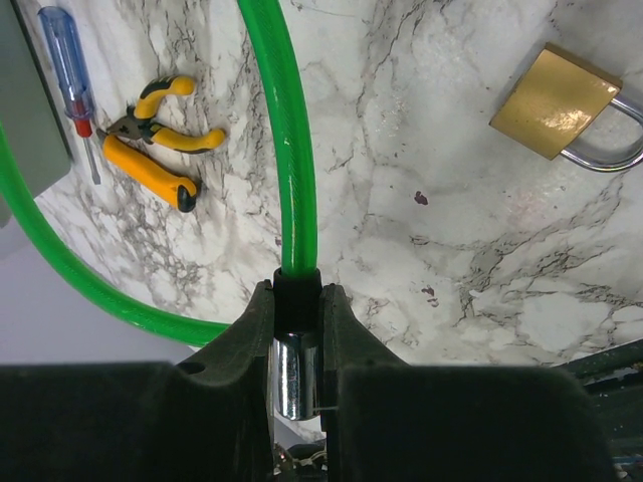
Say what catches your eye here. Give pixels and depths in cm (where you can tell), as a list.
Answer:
- brass padlock (555,100): 14.9 cm
- cable (290,151)

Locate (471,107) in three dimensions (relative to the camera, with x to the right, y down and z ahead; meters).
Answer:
(0.068, -0.063, 0.181)

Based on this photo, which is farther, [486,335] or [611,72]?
[486,335]

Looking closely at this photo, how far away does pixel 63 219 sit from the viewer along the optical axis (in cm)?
67.8

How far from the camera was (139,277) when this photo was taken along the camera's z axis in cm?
64.9

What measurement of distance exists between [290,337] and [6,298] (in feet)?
2.933

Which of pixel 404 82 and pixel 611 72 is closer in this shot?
pixel 611 72

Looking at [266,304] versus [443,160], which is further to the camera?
[443,160]

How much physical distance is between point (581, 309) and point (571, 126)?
0.117m

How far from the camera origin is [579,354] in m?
0.241

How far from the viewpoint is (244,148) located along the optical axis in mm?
289

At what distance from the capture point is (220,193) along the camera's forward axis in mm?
345

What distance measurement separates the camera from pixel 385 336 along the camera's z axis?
1.152 ft

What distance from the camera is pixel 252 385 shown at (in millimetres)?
67

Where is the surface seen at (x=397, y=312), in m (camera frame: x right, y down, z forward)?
(0.059, 0.056, 0.317)

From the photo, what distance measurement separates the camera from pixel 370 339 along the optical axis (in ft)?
0.302

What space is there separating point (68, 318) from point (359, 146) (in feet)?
2.613

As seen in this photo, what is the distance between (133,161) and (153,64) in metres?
0.111
